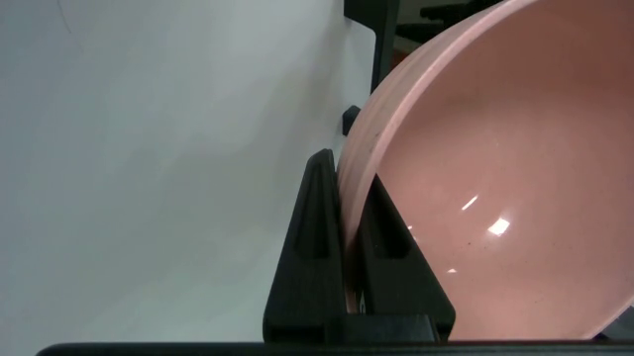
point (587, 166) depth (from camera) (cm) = 15.9
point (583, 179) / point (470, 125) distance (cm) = 6.4
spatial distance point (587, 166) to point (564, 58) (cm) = 6.1
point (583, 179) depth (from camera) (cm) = 16.1
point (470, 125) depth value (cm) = 15.7
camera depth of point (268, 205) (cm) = 17.3
